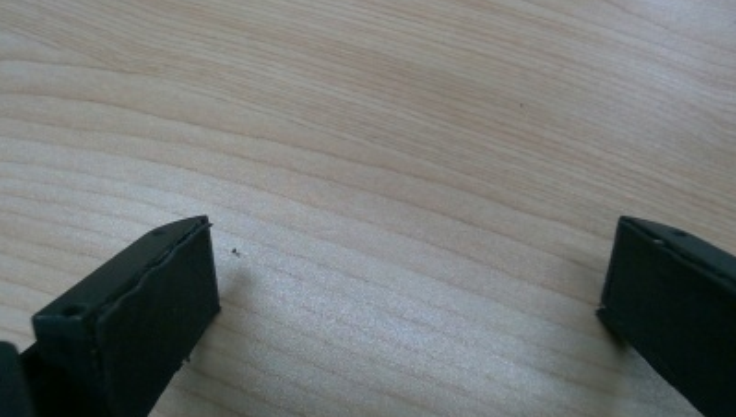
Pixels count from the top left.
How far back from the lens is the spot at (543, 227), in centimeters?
Relative to the camera, the spot at (543, 227) sits at a depth of 10.3 centimeters.
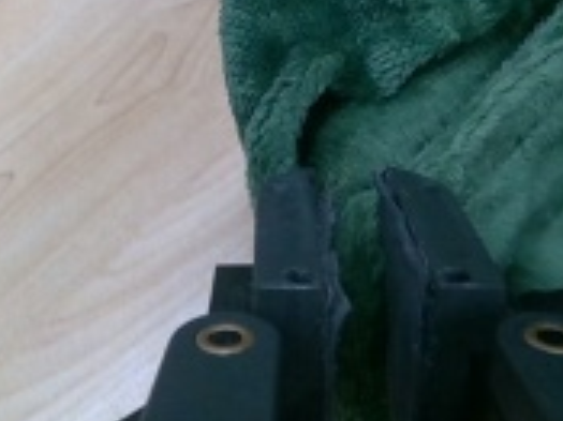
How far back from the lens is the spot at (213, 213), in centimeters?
Relative to the camera, the spot at (213, 213) sits at a depth of 22.9 centimeters.
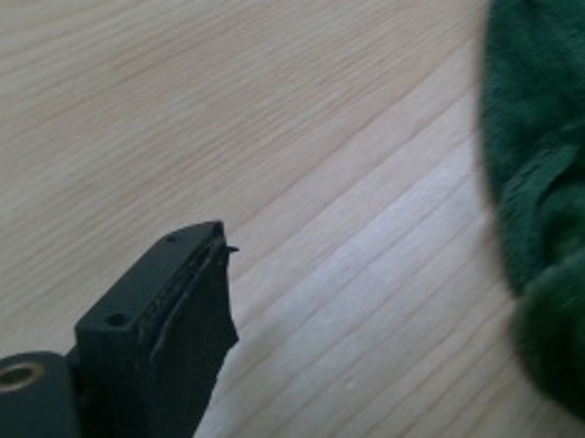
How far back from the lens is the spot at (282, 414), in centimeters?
Relative to the camera, the spot at (282, 414) sits at a depth of 12.5 centimeters.
